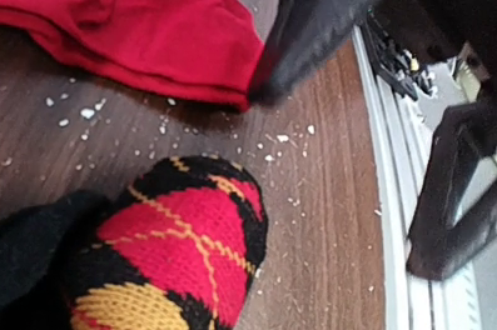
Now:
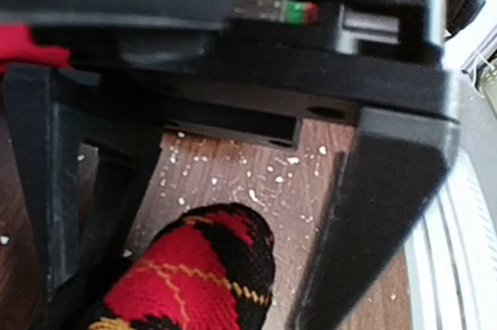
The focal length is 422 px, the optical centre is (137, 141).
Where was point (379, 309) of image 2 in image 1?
[358, 301]
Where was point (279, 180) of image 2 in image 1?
[268, 159]
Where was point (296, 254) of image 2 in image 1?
[282, 240]
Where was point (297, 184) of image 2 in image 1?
[285, 164]
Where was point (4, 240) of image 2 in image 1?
out of view
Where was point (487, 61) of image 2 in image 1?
hidden
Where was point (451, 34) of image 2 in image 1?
hidden
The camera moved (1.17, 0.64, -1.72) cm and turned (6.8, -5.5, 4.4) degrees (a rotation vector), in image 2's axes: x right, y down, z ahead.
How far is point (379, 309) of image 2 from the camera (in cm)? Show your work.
In image 1: (358, 301)
Lens distortion: too large to triangulate
Depth by eye ≈ 17.6 cm
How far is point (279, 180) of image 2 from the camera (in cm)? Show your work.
In image 1: (268, 159)
Lens distortion: too large to triangulate
Depth by eye ≈ 21.0 cm
